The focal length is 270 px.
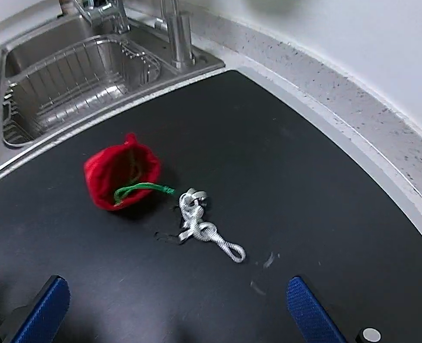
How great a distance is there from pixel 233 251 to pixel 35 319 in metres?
0.164

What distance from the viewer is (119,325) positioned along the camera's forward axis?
166mm

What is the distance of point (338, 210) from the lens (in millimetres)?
233

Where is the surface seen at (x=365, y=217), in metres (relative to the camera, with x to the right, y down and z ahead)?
(0.155, 0.040, 0.229)

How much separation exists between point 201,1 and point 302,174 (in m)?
0.402

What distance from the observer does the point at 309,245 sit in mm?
211

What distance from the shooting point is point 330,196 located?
9.64 inches

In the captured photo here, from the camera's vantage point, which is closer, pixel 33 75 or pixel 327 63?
pixel 327 63

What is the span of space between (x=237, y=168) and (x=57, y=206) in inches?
7.34

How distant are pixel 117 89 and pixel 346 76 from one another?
505 mm

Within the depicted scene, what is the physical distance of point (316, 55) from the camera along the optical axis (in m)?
0.313

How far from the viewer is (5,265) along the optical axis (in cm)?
19.0

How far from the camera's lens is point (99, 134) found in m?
0.302

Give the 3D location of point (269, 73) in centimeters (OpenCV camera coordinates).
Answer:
(9.4, -15.2, 38.7)

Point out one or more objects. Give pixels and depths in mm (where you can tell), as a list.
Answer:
- thin black string (158, 235)
- green cord (158, 187)
- red drawstring pouch (121, 176): 212 mm

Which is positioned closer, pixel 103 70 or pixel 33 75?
pixel 33 75

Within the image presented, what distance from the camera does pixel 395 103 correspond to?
0.811 ft

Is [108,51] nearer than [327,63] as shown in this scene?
No
